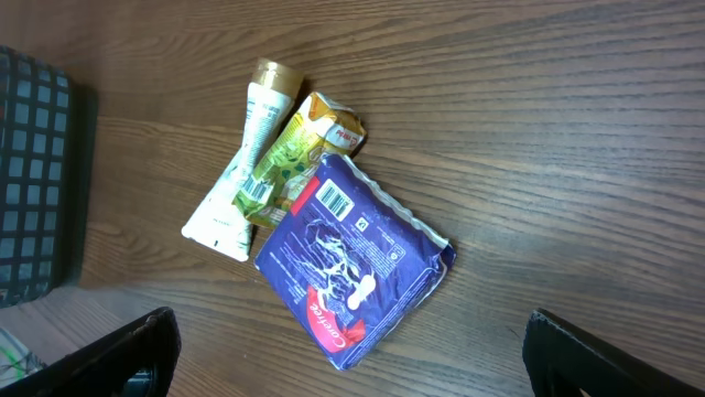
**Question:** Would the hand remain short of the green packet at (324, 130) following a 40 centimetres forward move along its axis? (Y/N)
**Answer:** N.

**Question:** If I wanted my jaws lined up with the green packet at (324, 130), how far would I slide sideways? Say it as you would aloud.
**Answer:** Left two centimetres.

